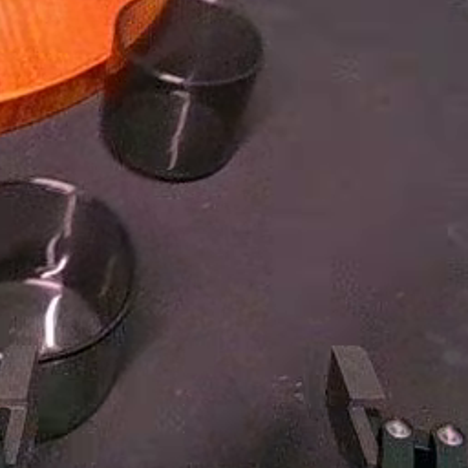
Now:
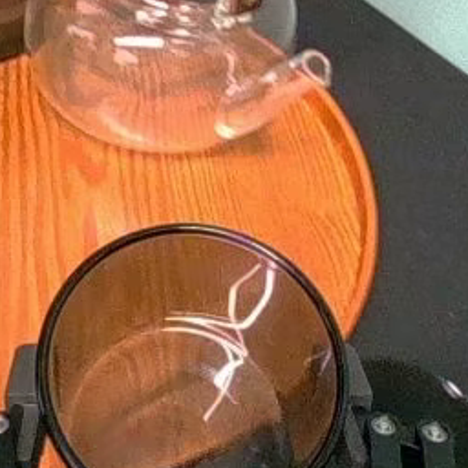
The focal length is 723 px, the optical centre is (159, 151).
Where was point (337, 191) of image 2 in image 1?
out of view
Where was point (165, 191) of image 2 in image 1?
out of view
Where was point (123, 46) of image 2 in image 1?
out of view
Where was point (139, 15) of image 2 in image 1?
out of view
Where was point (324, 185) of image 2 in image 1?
out of view
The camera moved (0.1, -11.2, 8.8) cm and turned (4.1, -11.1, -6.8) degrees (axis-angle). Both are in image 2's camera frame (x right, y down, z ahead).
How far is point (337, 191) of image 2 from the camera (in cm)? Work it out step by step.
Same point in image 1: out of view, so can't triangulate
Depth by eye: about 36.8 cm
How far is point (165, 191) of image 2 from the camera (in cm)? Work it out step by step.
Same point in image 1: out of view, so can't triangulate
Depth by eye: about 35.6 cm
